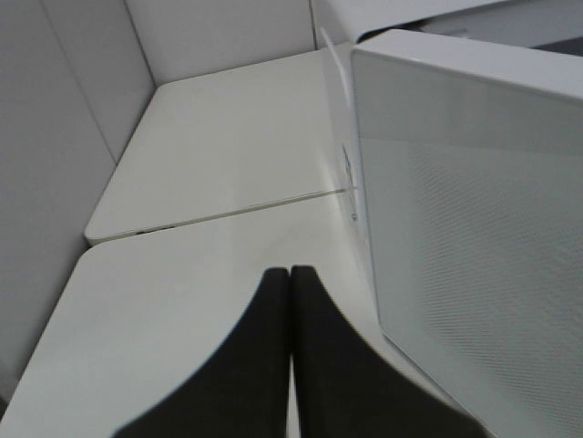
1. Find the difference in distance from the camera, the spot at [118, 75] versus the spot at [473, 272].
61.3cm.
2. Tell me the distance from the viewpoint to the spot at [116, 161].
78.2cm.
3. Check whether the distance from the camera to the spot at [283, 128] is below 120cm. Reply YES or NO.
YES.
